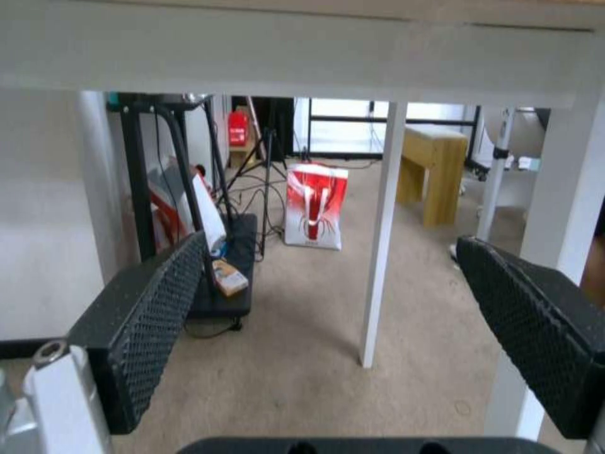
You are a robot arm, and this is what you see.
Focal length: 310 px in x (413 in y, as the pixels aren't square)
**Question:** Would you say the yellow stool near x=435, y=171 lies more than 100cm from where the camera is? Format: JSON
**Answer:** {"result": true}

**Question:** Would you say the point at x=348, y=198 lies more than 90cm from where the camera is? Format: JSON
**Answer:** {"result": true}

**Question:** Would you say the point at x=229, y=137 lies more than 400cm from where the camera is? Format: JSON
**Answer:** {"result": false}

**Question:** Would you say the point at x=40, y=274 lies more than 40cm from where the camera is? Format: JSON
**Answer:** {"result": true}

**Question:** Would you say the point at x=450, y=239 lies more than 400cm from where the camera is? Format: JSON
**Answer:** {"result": false}

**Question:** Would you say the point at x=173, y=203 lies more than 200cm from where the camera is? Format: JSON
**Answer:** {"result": false}

